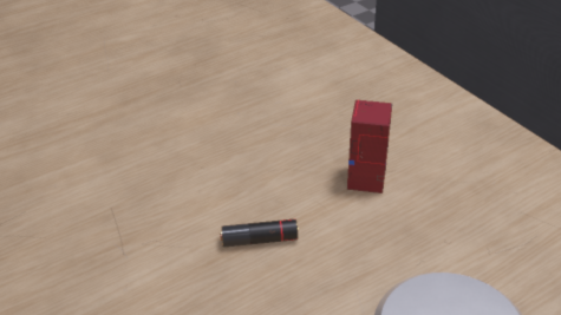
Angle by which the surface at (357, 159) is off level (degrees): 90
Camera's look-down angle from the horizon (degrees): 39
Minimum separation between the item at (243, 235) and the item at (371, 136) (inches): 2
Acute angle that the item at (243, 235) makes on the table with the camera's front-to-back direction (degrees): 84
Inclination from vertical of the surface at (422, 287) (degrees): 90
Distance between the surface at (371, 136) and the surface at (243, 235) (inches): 4
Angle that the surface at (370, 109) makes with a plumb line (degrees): 90
